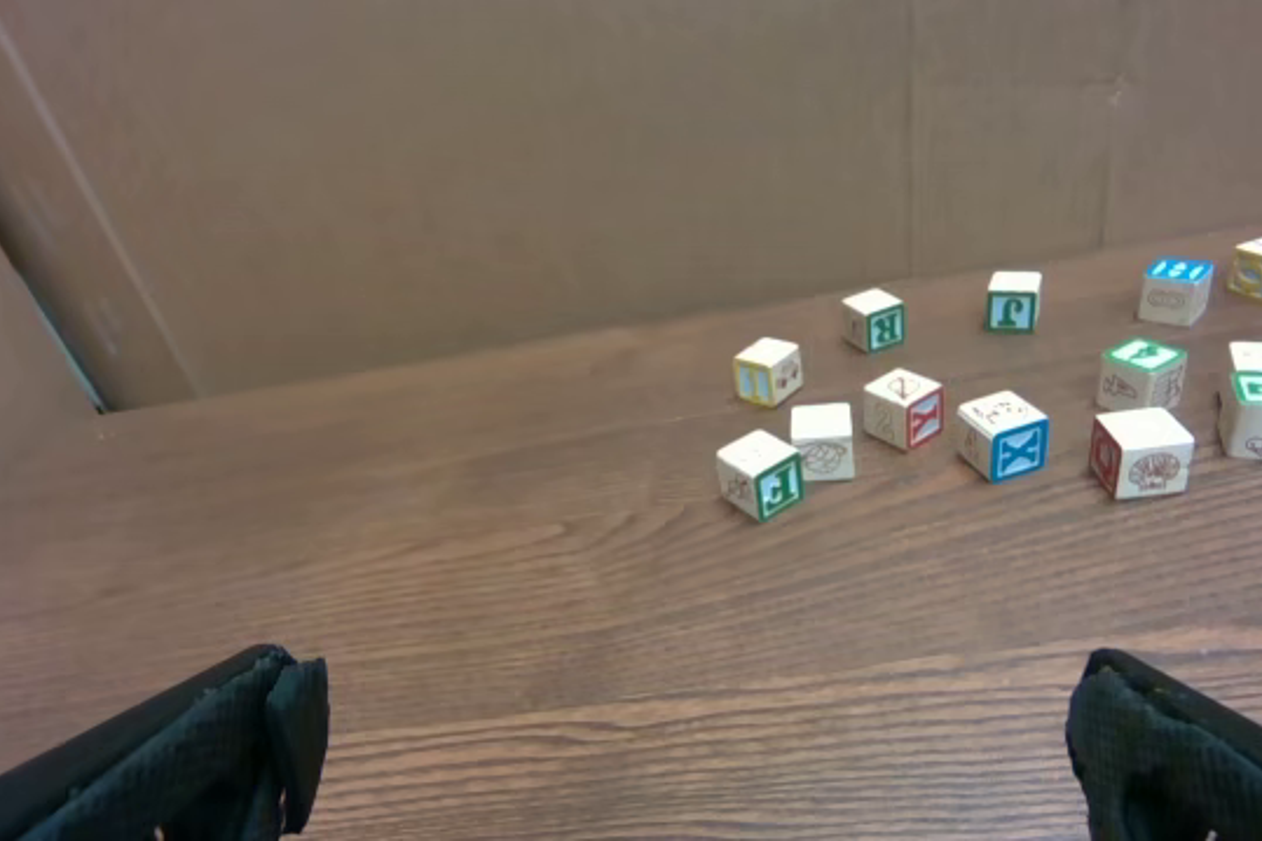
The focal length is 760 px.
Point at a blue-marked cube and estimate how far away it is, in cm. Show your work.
Pixel: (1000, 422)
Edges: (1003, 392), (1003, 481)
Size in pixels = 481 − 392 = 89 px
True size ≈ 4.5 cm
Distance from the camera = focal length × true size / size in pixels = 760 × 4.5 / 89 = 38.4 cm
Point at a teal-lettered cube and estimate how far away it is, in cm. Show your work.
Pixel: (1010, 317)
Edges: (1012, 272), (1012, 331)
Size in pixels = 331 − 272 = 59 px
True size ≈ 3.8 cm
Distance from the camera = focal length × true size / size in pixels = 760 × 3.8 / 59 = 48.9 cm
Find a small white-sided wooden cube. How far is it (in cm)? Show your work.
Pixel: (1141, 439)
Edges: (1141, 408), (1141, 495)
Size in pixels = 495 − 408 = 87 px
True size ≈ 4.0 cm
Distance from the camera = focal length × true size / size in pixels = 760 × 4.0 / 87 = 34.9 cm
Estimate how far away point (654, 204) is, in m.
0.596
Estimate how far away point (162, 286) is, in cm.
66.6
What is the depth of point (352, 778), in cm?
29.2
